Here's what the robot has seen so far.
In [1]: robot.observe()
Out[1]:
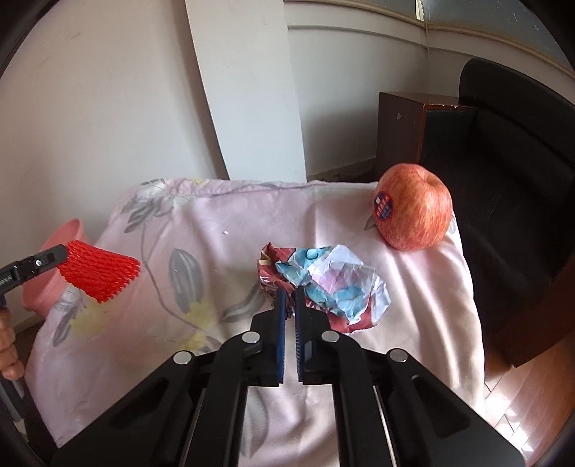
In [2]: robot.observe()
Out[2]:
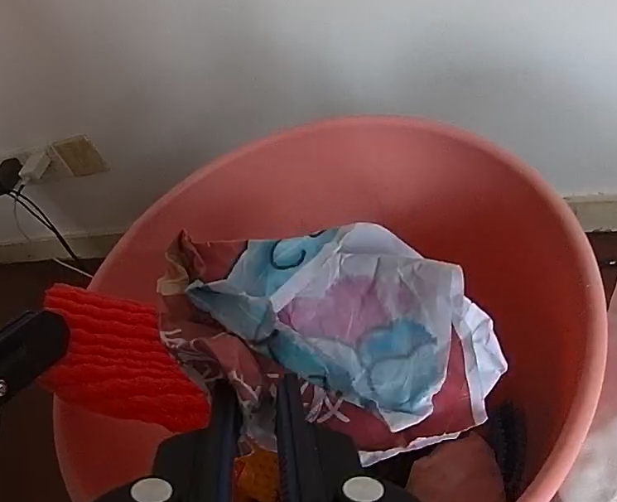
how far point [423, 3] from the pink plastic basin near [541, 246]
18.3 inches.
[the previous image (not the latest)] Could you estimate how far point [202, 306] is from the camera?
7.4 inches.
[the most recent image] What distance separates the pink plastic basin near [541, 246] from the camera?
7.3 inches.
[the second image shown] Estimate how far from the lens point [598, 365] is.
5.2 inches.
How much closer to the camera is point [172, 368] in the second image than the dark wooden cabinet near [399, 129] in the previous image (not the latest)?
15.4 inches.
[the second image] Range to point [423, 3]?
21.5 inches.
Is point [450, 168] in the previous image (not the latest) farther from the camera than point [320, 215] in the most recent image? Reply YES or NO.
YES.
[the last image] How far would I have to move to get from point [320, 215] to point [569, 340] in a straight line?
6.5 inches.
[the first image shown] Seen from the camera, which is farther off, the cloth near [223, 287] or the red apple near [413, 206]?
The cloth.
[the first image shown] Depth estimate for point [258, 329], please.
3.4 inches.
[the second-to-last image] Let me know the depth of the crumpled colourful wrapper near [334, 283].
5.1 inches.
